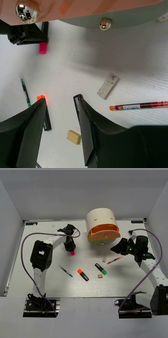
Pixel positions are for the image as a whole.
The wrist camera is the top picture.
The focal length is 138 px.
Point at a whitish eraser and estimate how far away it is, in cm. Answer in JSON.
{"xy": [108, 85], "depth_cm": 28.1}
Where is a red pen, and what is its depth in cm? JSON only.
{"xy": [144, 105], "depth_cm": 24.0}
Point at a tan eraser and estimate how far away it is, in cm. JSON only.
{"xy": [74, 137], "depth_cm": 32.6}
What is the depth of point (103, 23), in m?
0.240
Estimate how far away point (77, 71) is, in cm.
35.1
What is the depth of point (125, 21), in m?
0.225
